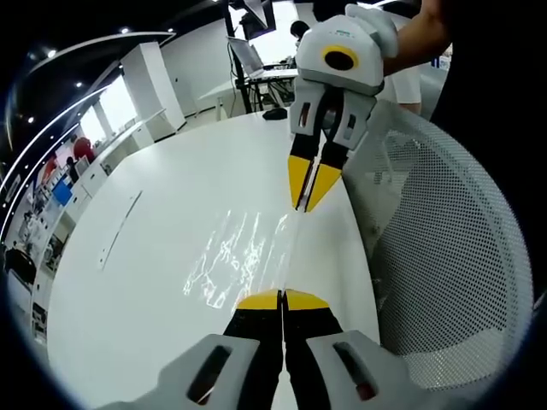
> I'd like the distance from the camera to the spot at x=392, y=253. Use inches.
Approximately 8.5 inches.
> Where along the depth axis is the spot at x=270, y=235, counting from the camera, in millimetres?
Approximately 280 millimetres.
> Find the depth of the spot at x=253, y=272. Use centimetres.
Approximately 24.1 centimetres.
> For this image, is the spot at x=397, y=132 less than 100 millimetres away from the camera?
No.
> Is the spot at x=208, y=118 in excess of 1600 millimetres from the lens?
Yes.
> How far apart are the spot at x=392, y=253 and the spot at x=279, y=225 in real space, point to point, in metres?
Approximately 0.181 metres.
